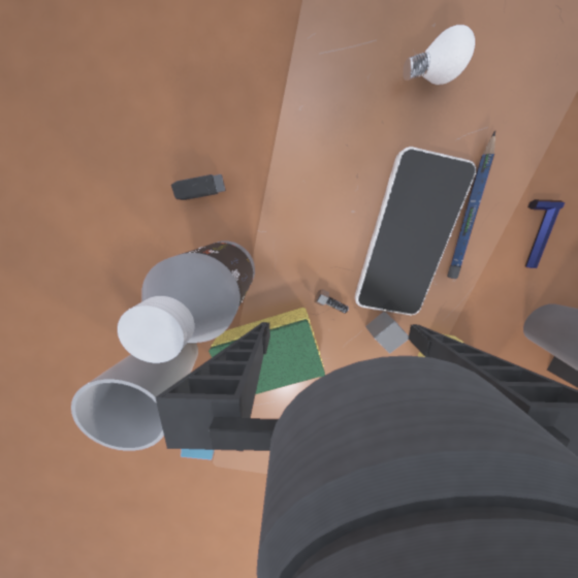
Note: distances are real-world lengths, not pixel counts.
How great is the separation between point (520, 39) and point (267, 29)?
210 mm

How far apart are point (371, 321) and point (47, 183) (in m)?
0.361

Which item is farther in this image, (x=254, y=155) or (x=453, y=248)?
(x=453, y=248)

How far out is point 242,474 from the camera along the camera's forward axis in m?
0.336

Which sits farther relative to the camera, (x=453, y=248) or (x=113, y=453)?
(x=113, y=453)

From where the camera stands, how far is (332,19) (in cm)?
17.4

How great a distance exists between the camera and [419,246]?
0.223m

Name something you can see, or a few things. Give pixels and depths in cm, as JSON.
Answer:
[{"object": "bolt", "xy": [332, 301], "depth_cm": 23.7}, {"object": "pencil", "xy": [472, 207], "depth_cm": 21.3}, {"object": "cube", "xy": [387, 332], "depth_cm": 23.1}, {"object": "sponge", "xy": [284, 350], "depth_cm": 22.5}, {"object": "cup", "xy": [126, 405], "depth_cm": 21.1}, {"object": "plug", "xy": [198, 187], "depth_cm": 20.2}]

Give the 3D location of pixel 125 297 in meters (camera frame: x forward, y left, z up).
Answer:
(0.244, 0.185, -0.010)

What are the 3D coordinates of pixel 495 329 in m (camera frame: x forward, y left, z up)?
(0.266, -0.254, -0.050)

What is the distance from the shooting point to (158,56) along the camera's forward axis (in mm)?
180

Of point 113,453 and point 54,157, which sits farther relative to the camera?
point 113,453

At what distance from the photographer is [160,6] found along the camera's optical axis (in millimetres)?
171

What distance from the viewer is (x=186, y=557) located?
0.402 metres

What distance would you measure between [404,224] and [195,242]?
0.214 m

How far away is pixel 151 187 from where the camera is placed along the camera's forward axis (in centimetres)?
21.0

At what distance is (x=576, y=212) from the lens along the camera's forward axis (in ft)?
0.739

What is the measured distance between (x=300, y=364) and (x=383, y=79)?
27.4cm
